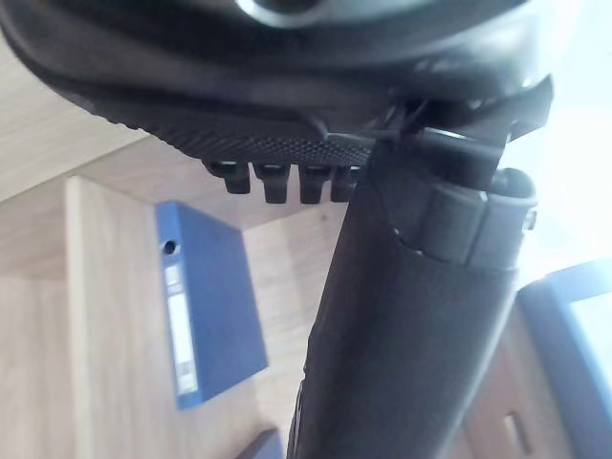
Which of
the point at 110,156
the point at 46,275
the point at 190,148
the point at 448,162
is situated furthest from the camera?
the point at 46,275

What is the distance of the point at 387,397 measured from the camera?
58 mm

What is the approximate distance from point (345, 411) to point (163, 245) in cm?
42.4

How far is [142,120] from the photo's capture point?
0.06 metres

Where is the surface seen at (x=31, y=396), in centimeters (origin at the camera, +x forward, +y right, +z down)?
(54.6, -55.7, 29.3)

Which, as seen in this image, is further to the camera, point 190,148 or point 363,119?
point 190,148

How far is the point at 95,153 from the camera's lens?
1.020 feet

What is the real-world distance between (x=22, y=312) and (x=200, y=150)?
74.6 centimetres

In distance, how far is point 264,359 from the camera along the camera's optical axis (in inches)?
23.46

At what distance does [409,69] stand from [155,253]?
0.44m

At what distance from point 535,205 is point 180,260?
440mm

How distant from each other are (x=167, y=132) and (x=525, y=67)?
7.3cm

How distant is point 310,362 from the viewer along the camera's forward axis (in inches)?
2.90

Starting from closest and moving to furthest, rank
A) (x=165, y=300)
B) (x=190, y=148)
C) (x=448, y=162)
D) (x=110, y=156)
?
(x=448, y=162) < (x=190, y=148) < (x=110, y=156) < (x=165, y=300)

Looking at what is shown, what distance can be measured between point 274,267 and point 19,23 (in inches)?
23.68

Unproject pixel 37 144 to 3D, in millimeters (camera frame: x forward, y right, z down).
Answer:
(289, -285, -103)

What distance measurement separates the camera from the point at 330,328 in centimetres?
6.4

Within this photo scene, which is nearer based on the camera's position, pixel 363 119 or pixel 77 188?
pixel 363 119

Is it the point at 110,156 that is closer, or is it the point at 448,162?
the point at 448,162

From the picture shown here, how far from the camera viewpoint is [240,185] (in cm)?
15.6

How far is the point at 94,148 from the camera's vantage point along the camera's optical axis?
30.6 centimetres

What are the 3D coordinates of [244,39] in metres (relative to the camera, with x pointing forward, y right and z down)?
(0.038, -0.010, -0.028)

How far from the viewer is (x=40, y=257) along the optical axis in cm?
48.4
